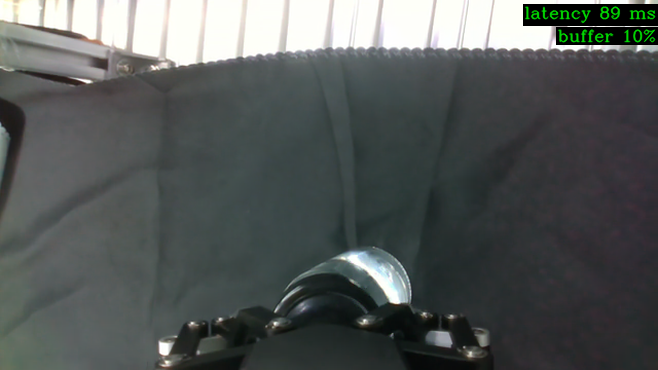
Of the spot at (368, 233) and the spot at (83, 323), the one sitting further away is the spot at (83, 323).
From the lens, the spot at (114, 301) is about 44.5cm away.
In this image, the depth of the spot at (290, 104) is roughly 36.6cm.
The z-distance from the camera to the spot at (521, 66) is 30.3cm.
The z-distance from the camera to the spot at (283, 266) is 37.5cm.
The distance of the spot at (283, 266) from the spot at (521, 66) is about 22.8cm.
